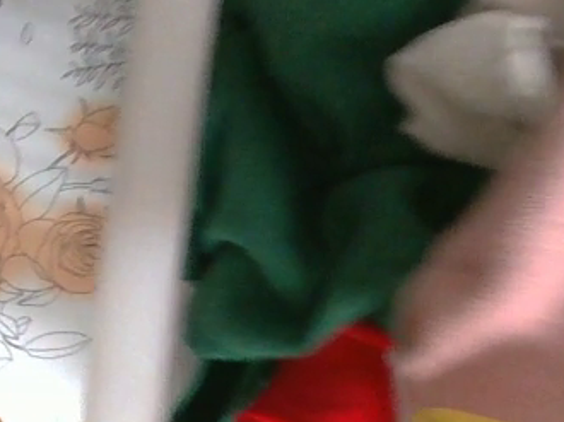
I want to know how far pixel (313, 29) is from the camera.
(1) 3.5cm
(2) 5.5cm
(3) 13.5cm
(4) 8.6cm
3
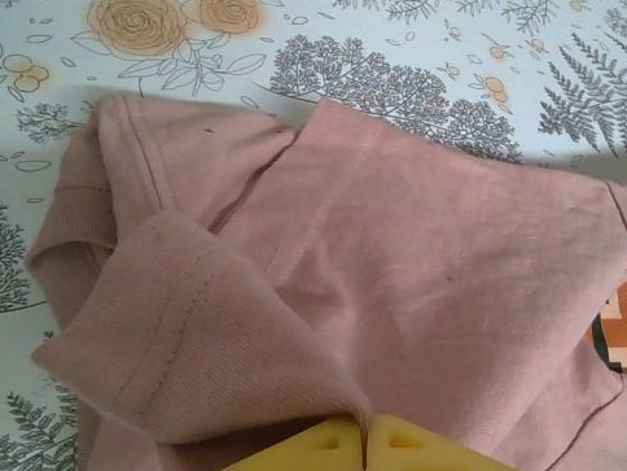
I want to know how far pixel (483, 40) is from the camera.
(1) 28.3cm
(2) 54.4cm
1
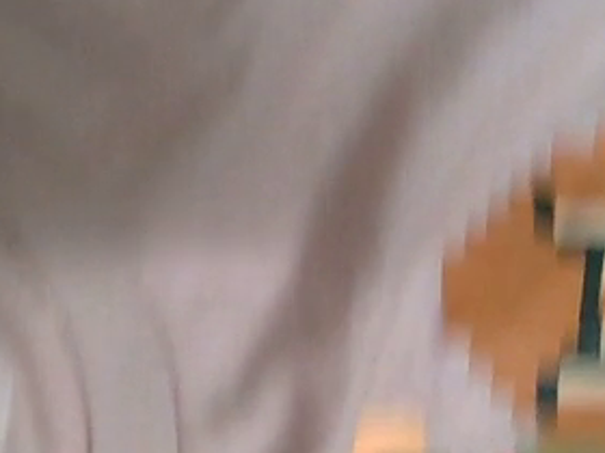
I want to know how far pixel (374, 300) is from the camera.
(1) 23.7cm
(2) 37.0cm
1
